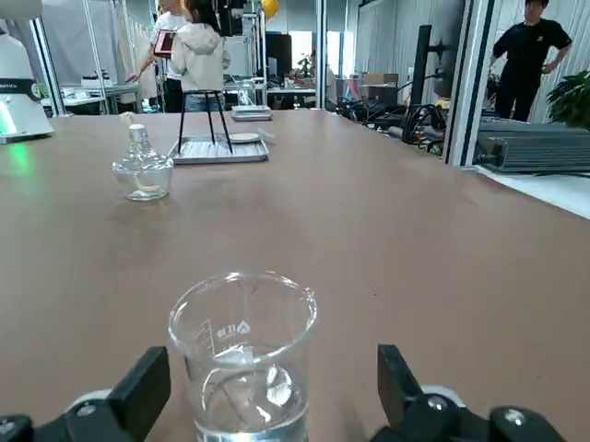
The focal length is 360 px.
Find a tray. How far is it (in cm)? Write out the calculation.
Location: (251, 151)
Endpoints: (171, 150), (266, 147)
Size in the image = sqrt((266 - 171)^2 + (150 - 147)^2) = 95 px
Actual size: about 20.1 cm
Distance = focal length * actual size / size in the image = 360 * 20.1 / 95 = 76.2 cm
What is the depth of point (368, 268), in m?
0.317
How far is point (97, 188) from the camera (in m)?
0.543
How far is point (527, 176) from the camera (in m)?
0.636
